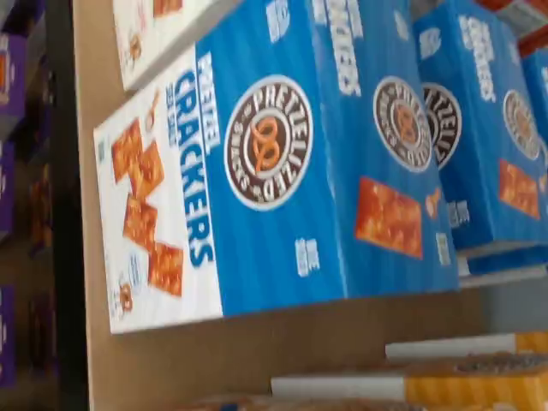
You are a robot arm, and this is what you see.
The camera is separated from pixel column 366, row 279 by 18.4 cm.
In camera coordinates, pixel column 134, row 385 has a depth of 33.8 cm.
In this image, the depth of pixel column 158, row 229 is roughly 28.4 cm.
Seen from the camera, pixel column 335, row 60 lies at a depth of 20.2 cm.
